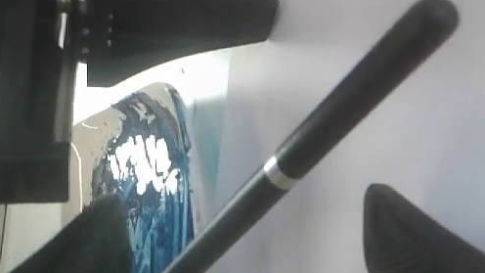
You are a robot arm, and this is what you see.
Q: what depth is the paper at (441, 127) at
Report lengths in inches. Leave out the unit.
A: 5.0
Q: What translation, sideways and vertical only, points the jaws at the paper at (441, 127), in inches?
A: right 2.1, up 0.8
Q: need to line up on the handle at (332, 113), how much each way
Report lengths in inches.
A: right 0.8, up 1.3
